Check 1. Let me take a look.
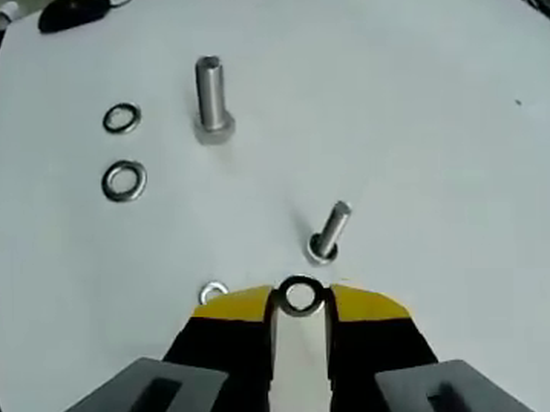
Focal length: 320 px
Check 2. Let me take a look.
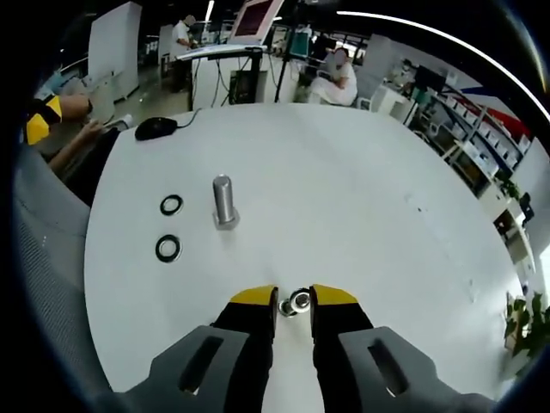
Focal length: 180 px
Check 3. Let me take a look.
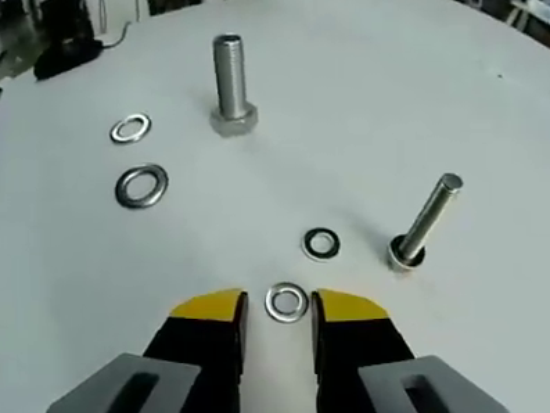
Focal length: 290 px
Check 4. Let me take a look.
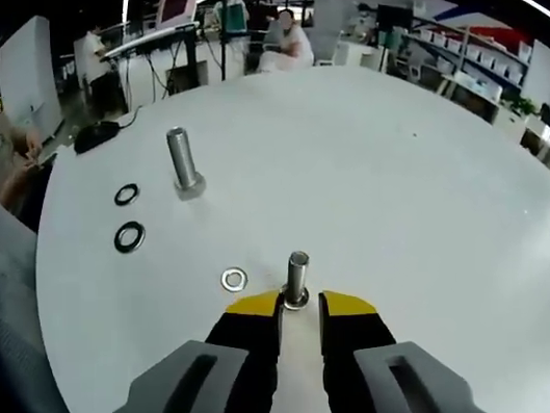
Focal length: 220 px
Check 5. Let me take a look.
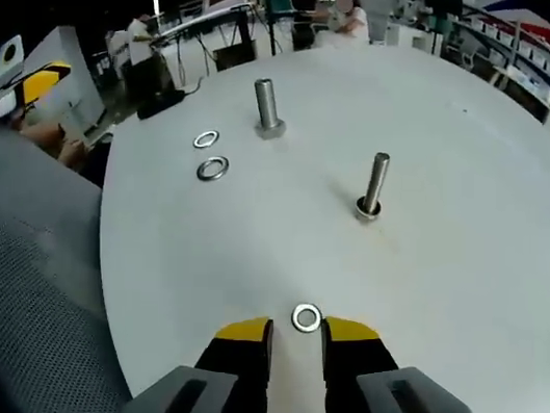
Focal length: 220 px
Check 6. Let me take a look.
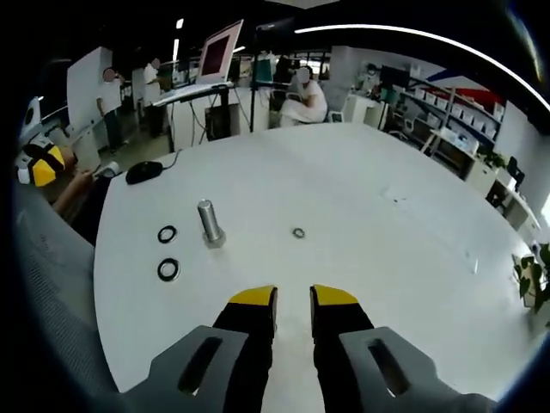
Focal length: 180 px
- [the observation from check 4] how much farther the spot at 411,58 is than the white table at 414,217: 307.5 cm
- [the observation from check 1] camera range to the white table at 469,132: 27.3 cm
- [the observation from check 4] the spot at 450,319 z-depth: 11.4 cm
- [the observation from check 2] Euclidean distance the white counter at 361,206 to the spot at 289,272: 16.2 cm
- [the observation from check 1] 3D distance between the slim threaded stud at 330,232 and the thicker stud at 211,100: 12.0 cm
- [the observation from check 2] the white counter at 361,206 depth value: 27.7 cm
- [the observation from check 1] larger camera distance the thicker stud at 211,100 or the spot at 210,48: the spot at 210,48
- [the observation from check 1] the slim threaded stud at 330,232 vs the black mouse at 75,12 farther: the black mouse
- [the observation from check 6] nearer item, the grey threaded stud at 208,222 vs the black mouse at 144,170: the grey threaded stud
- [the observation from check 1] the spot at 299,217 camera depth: 21.9 cm
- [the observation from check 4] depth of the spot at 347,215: 19.4 cm
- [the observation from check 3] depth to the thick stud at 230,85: 17.3 cm
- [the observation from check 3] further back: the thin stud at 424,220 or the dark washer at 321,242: the dark washer
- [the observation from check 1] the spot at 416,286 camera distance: 19.9 cm
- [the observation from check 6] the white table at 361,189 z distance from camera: 37.2 cm
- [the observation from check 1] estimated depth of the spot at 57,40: 30.5 cm
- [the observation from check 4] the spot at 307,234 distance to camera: 18.0 cm
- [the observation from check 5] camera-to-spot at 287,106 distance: 29.0 cm
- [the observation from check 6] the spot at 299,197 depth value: 33.3 cm
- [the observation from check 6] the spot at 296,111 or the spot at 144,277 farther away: the spot at 296,111
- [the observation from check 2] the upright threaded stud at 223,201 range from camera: 18.0 cm
